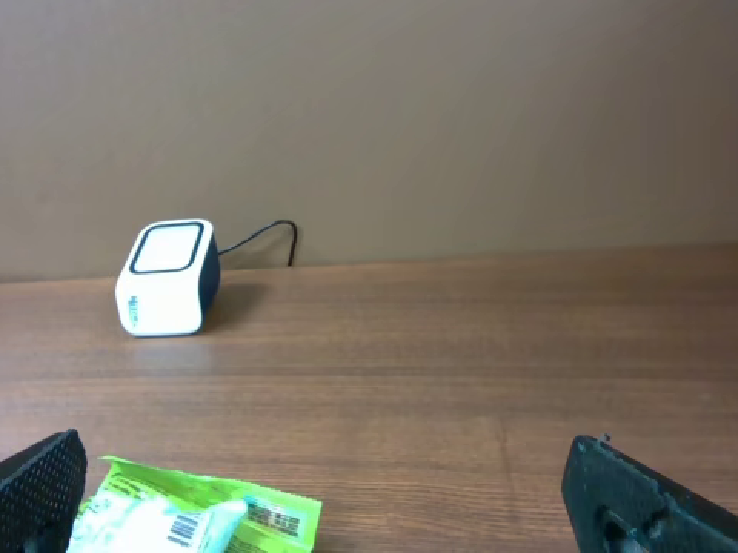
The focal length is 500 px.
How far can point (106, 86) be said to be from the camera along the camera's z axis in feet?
1.80

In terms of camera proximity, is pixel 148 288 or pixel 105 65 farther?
pixel 105 65

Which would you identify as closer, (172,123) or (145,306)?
(145,306)

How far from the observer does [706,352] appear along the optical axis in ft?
1.38

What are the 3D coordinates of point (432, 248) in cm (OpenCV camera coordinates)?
(7.7, -3.5, 62.6)

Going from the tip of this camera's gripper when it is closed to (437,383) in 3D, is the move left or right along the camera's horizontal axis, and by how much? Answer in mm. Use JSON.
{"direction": "right", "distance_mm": 63}

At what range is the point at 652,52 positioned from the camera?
522mm

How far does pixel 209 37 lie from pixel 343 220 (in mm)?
252

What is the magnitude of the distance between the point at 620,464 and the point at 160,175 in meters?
0.61

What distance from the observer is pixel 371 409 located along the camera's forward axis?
382 millimetres

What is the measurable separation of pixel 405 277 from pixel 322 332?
14.0 centimetres

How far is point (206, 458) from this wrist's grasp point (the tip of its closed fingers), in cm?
28.8

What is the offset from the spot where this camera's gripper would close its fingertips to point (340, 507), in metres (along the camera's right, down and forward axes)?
(-0.009, 0.107, 0.209)

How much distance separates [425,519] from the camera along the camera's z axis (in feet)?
0.96

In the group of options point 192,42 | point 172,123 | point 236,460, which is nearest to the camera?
point 236,460

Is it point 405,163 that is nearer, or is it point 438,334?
point 438,334

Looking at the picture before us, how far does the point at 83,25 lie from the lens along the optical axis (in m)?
0.52

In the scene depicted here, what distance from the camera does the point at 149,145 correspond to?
1.896ft

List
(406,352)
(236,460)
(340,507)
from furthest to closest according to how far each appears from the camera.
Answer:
(406,352)
(236,460)
(340,507)

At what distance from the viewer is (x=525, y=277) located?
0.56 meters

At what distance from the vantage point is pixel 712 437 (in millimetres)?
341

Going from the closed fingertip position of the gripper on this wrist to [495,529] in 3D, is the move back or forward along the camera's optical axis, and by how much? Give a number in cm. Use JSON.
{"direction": "forward", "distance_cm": 19.3}

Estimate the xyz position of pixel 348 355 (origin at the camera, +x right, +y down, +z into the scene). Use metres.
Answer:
(-0.020, 0.071, 0.447)

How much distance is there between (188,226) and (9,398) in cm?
24.1

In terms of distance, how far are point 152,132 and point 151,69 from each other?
0.07 meters

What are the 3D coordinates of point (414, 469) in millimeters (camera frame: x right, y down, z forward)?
(29, 126, 328)

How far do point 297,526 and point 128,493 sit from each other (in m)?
0.10
